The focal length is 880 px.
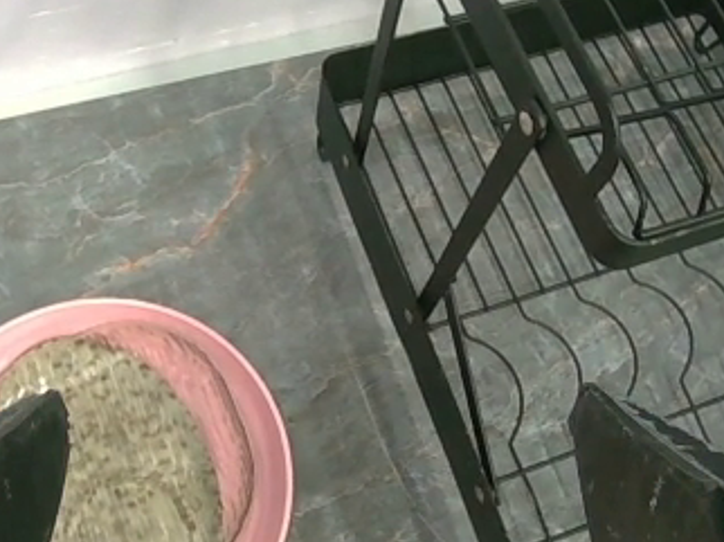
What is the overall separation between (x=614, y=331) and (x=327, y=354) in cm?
17.0

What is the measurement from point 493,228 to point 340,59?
13.5cm

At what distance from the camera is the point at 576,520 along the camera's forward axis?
0.477 meters

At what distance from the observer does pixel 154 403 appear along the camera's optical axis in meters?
0.466

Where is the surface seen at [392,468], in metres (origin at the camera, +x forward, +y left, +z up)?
(0.479, -0.016, -0.108)

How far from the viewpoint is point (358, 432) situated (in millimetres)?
485

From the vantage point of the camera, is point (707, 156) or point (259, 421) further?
point (707, 156)

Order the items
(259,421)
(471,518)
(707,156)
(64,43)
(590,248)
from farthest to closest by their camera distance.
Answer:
(707,156) > (64,43) > (259,421) > (471,518) > (590,248)

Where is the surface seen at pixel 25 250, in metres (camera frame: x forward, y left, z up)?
(0.505, 0.196, 0.012)

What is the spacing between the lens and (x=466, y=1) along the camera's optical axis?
0.306 metres

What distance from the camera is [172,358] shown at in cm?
47.3

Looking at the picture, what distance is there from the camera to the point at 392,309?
0.477 meters

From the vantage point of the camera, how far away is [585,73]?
25.5 cm

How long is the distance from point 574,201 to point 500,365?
0.241 meters

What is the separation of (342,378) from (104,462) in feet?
0.448

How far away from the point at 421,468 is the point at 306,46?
0.926 ft

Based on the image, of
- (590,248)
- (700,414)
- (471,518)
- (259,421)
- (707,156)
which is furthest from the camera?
(707,156)

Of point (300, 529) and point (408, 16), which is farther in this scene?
point (408, 16)

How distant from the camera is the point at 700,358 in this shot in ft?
1.692

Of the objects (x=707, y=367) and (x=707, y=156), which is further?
(x=707, y=156)

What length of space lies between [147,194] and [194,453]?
16.3cm

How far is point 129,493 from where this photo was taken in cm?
44.7

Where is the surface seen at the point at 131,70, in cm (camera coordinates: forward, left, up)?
(55.8, 14.6, 12.7)
